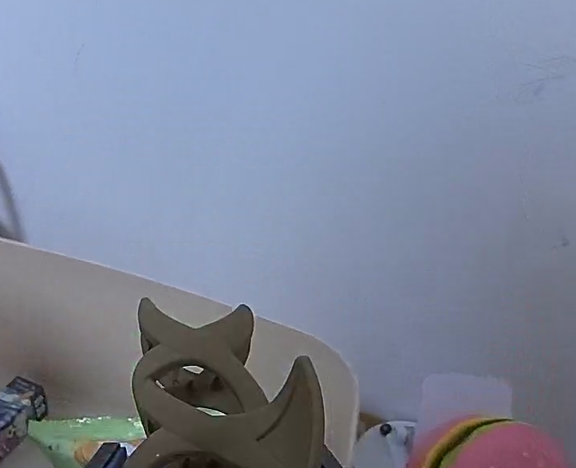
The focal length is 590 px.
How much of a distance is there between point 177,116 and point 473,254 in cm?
20.5

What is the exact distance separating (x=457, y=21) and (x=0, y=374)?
364 millimetres

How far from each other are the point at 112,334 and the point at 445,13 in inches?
10.52

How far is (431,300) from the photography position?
1.249 ft

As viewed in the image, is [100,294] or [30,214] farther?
[30,214]

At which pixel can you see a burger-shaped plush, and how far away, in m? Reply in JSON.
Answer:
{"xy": [491, 464], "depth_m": 0.257}

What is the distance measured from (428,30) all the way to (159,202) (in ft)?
0.671

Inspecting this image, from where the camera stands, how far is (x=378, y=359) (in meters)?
0.405

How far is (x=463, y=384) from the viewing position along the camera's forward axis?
34.5cm

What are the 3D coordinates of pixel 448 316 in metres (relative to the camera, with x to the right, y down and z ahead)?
(0.107, 0.052, 0.381)

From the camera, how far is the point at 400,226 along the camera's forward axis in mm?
367

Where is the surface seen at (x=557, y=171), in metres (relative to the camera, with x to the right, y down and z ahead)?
(0.161, -0.042, 0.329)

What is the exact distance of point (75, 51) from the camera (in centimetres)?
35.8

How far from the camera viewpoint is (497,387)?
34.0 cm

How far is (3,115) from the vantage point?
0.382m

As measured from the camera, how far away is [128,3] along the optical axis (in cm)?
34.1

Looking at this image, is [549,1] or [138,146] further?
[138,146]

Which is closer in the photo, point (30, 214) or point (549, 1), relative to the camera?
point (549, 1)
